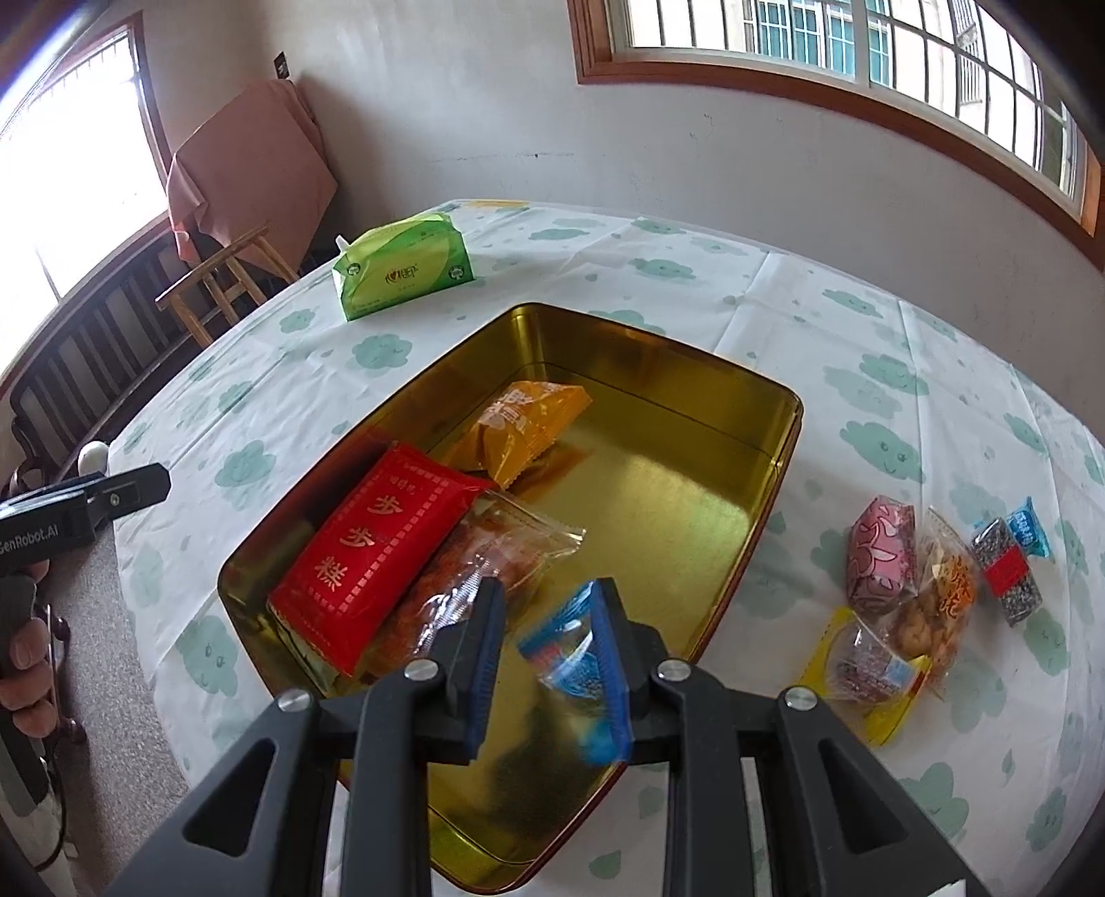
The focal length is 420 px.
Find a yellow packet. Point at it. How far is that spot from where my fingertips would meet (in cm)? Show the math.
Where the fingertips would meet: pixel (547, 593), depth: about 12.9 cm
Yellow packet: pixel (523, 421), depth: about 20.5 cm
Ahead = object depth - fingertip depth = 20.5 - 12.9 = 7.6 cm
Right of the fingertips: about -1.1 cm
Down from the fingertips: about -6.3 cm
Straight-line distance = sqrt(ahead^2 + right^2 + down^2) = sqrt(7.6^2 + (-1.1)^2 + (-6.3)^2) = 9.9 cm
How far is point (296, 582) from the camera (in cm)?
16.2
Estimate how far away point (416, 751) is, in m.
0.06
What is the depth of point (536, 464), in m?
0.23
